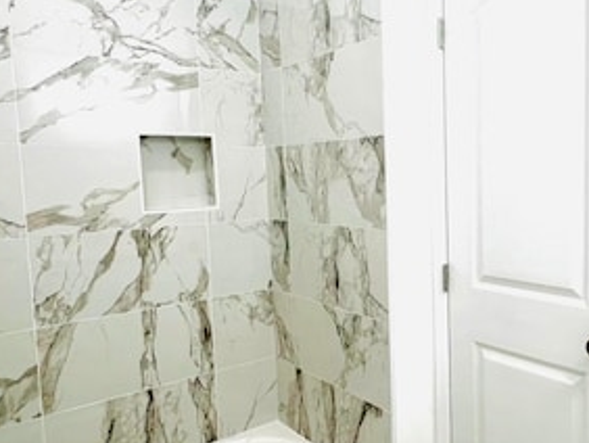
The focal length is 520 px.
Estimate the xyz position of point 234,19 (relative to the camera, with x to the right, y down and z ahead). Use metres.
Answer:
(-0.20, -0.76, 2.05)

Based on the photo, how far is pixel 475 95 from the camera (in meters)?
1.45

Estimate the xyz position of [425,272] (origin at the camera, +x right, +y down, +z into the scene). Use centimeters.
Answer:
(43, 16, 162)

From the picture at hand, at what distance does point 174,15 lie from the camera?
1.94 meters

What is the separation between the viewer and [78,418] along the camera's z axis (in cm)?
186

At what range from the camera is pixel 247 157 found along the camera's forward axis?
2103 millimetres

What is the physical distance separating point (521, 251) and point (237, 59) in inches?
50.7

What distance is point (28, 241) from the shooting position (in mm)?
1768

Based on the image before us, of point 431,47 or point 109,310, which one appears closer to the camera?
point 431,47

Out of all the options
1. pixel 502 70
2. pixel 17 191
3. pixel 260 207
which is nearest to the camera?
pixel 502 70

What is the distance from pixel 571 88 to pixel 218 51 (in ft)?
4.23

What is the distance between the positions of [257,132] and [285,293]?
646 millimetres

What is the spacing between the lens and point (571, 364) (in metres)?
1.27

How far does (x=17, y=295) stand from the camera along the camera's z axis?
176 centimetres

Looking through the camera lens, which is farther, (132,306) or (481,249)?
(132,306)

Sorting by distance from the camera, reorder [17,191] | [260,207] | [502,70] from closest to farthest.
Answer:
[502,70]
[17,191]
[260,207]

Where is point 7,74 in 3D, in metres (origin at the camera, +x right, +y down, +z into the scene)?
(-0.82, -0.43, 1.72)

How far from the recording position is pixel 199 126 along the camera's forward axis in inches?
79.0

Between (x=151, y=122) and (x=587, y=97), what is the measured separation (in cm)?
141

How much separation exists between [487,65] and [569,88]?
0.26 meters

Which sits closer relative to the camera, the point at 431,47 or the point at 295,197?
the point at 431,47

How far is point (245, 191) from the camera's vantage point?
210 centimetres

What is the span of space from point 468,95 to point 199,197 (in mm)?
1096
